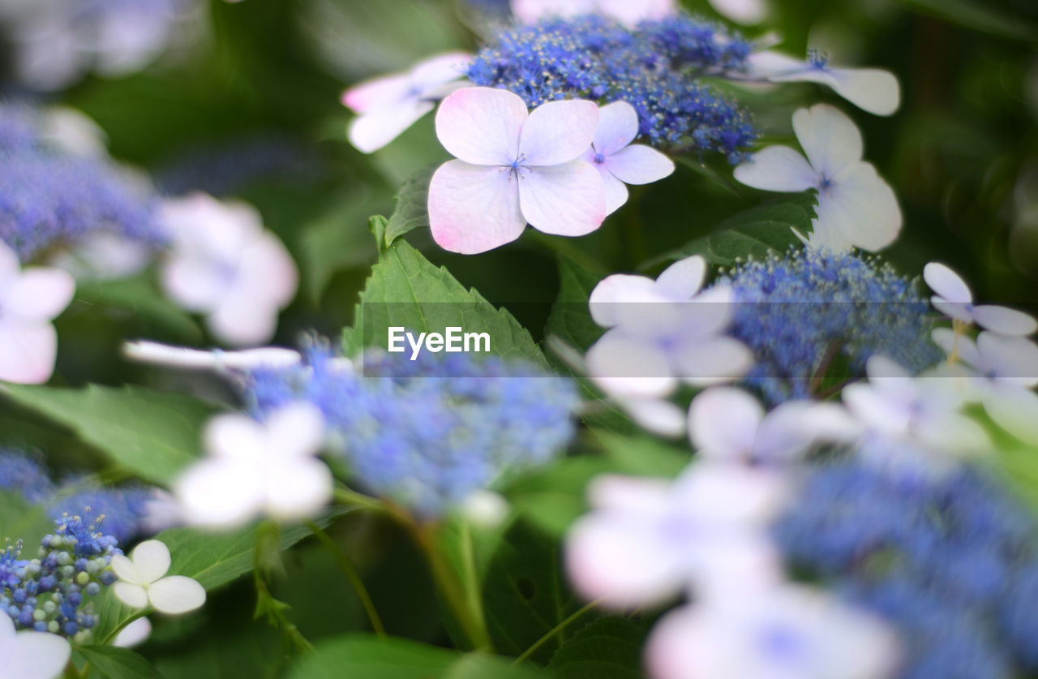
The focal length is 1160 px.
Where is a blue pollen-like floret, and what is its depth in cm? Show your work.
Position in the image: (430, 419)
Opposite edges: (246, 397), (573, 432)
Apparent size = √((573 − 246)² + (432 − 397)²) = 329 px
Real size ≈ 6.6 cm
Distance from the camera = focal length × real size / apparent size = 1160 × 6.6 / 329 = 23.3 cm
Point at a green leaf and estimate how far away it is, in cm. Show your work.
Position in the image: (430, 307)
Opposite edges: (366, 290), (540, 348)
Apparent size = √((540 − 366)² + (348 − 290)²) = 183 px
Real size ≈ 4.5 cm
Distance from the camera = focal length × real size / apparent size = 1160 × 4.5 / 183 = 28.5 cm
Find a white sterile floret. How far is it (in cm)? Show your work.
Position in the image: (675, 535)
Opposite edges: (566, 557), (784, 504)
Apparent size = √((784 − 566)² + (557 − 504)²) = 224 px
Real size ≈ 4.0 cm
Distance from the camera = focal length × real size / apparent size = 1160 × 4.0 / 224 = 20.7 cm
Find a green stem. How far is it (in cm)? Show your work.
Position in the image: (350, 576)
Opposite edges: (312, 522), (385, 634)
Apparent size = √((385 − 312)² + (634 − 522)²) = 134 px
Real size ≈ 3.2 cm
Distance from the camera = focal length × real size / apparent size = 1160 × 3.2 / 134 = 27.7 cm
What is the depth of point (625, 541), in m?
0.207
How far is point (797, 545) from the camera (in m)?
0.209
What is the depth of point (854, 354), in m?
0.264
